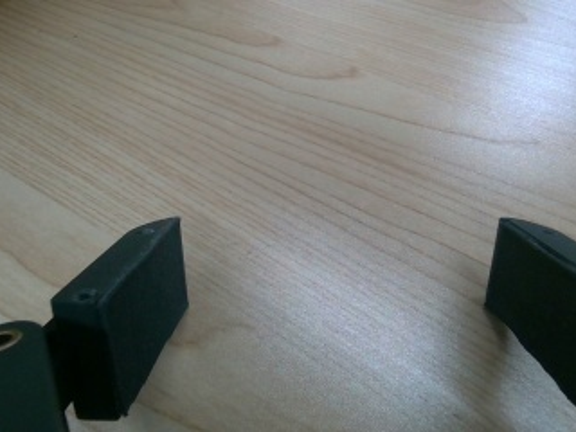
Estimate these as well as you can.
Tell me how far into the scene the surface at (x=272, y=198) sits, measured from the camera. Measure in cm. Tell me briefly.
The range from the camera to the surface at (x=272, y=198) is 12.2 cm.
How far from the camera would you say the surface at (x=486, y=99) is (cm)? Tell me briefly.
Along the camera's viewing axis, the surface at (x=486, y=99) is 13.7 cm out.
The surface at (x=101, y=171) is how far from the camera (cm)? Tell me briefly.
The surface at (x=101, y=171) lies at roughly 13.0 cm from the camera.
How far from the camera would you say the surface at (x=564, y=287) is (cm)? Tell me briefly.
The surface at (x=564, y=287) has a depth from the camera of 6.6 cm.
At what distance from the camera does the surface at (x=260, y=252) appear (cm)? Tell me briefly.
In this image, the depth of the surface at (x=260, y=252) is roughly 11.3 cm.
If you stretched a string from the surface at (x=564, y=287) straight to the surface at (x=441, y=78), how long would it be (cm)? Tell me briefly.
The surface at (x=441, y=78) lies at a distance from the surface at (x=564, y=287) of about 10.2 cm.
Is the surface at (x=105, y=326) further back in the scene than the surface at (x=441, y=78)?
no
